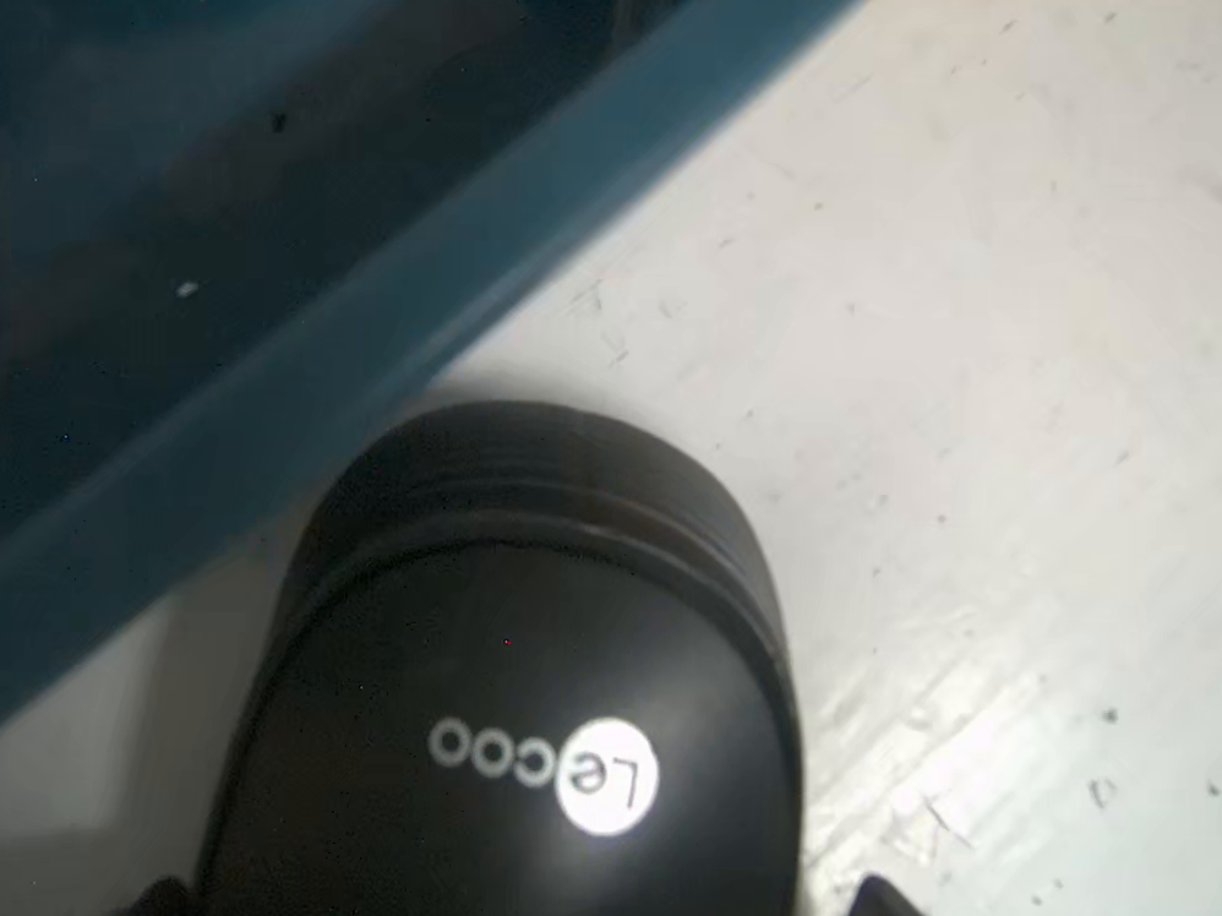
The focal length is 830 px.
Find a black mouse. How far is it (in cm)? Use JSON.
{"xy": [516, 811], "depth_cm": 7.3}
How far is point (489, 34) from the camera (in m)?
0.108
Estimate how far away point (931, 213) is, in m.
0.115
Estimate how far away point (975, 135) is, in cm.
11.7
